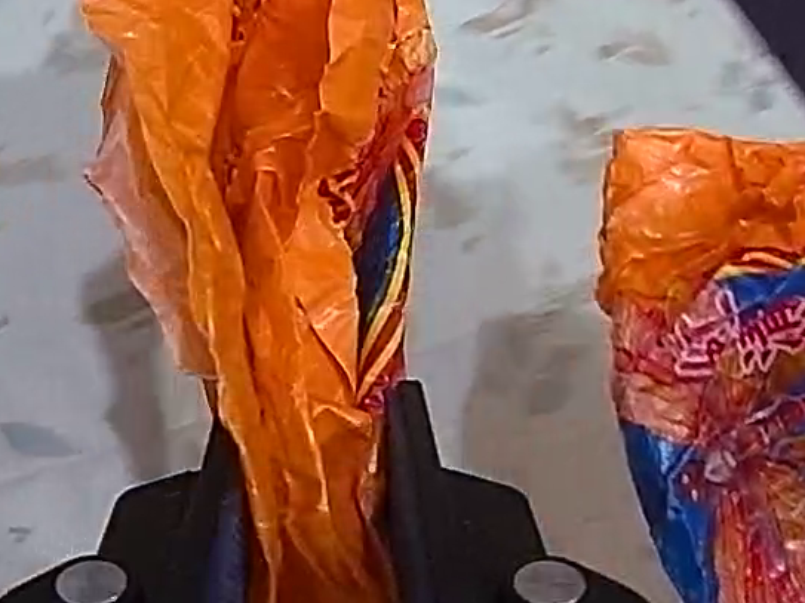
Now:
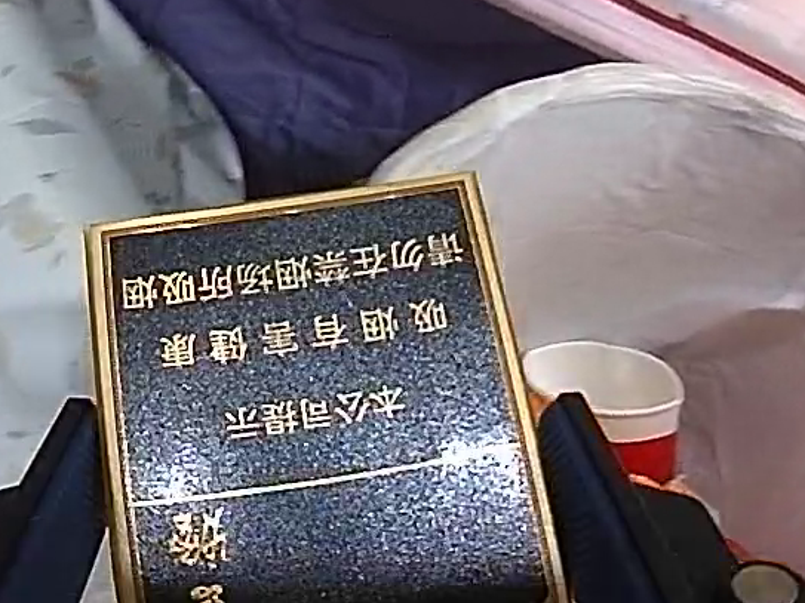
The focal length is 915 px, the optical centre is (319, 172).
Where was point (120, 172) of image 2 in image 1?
out of view
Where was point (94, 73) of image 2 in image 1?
hidden
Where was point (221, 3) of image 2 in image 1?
hidden
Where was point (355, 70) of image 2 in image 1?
hidden
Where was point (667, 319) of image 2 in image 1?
out of view
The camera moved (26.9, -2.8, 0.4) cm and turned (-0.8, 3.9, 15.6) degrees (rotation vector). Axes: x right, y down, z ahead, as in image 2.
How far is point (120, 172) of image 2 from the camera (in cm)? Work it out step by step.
In image 1: out of view, so can't triangulate
Depth ≈ 30.5 cm
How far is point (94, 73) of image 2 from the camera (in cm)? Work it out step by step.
In image 1: hidden, so can't triangulate
Depth ≈ 49.5 cm
